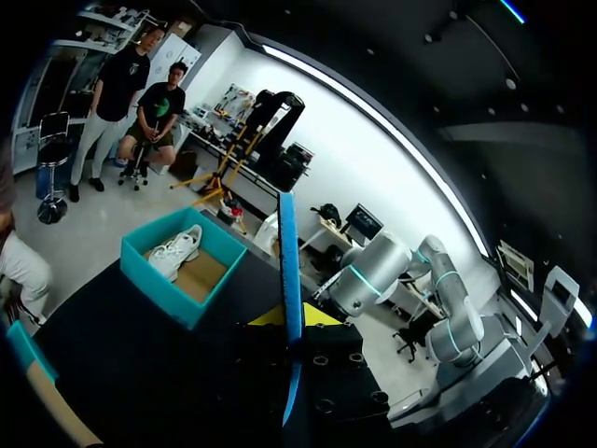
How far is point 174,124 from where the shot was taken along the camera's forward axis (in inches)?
84.88

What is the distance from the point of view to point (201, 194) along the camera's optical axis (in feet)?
8.806

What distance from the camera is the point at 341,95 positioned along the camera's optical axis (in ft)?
8.398

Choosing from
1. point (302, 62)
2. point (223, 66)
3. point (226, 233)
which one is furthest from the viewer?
point (223, 66)

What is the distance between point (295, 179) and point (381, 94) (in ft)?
5.965

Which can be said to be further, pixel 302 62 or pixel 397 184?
pixel 397 184

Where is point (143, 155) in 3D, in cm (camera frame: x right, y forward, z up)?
(-186.6, 173.0, 89.0)

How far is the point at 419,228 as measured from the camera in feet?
10.213

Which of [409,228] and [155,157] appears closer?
[155,157]

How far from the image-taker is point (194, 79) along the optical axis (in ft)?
6.805

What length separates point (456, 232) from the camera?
10.059ft

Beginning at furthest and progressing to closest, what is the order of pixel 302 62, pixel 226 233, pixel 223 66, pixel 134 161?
pixel 223 66
pixel 302 62
pixel 134 161
pixel 226 233

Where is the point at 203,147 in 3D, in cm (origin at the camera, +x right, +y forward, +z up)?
(-162.2, 295.4, 142.2)

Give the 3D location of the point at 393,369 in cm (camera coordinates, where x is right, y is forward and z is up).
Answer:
(131.9, 195.7, -192.5)

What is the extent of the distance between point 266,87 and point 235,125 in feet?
2.706

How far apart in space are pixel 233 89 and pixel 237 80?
6.82 inches

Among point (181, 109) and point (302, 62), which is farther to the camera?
point (302, 62)

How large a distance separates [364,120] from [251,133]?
176.8 centimetres

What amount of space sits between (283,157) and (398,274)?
251.3cm

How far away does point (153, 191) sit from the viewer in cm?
196.3

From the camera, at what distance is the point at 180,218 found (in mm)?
676

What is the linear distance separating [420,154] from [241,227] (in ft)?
9.349

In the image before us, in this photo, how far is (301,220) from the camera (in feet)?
10.575
